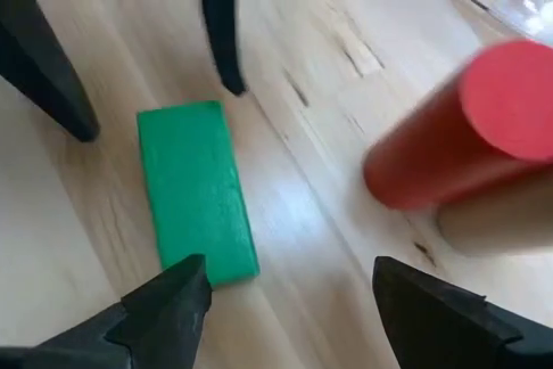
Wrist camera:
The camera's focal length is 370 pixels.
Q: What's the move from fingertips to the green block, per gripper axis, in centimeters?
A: Left: 3.3 cm, up: 2.4 cm, forward: 2.2 cm
